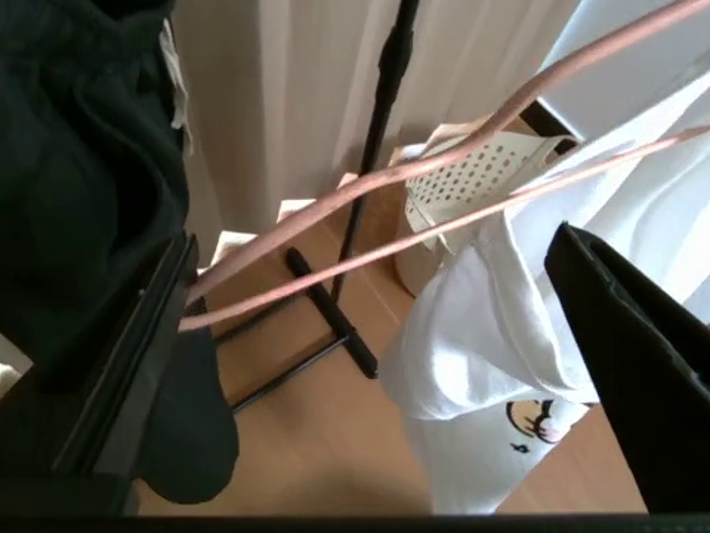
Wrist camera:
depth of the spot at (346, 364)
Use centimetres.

Roughly 121.4 cm

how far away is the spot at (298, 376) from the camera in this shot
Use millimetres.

Roughly 1184 mm

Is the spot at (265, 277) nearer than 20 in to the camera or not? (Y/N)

N

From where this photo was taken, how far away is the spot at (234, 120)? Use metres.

Roughly 0.847 m

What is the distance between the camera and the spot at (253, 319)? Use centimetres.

Roughly 123.0 cm

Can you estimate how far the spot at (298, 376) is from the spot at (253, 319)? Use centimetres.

Roughly 18.9 cm

